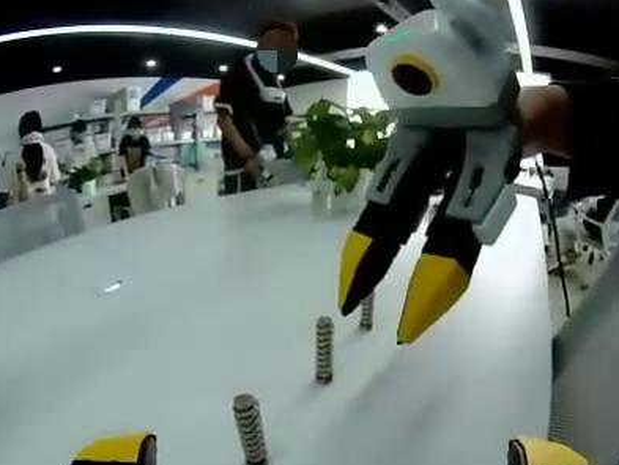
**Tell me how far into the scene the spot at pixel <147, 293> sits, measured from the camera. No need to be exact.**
44 cm or so.

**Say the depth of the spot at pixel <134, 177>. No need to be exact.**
Maybe 259 cm.

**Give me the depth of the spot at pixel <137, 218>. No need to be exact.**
The camera is 107 cm from the spot at pixel <137, 218>.

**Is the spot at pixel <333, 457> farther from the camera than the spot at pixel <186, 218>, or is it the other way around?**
The spot at pixel <186, 218> is deeper.

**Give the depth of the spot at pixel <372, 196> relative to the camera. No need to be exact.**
Estimated at 21 cm.

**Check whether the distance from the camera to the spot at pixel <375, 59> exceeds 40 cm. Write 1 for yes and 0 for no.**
0

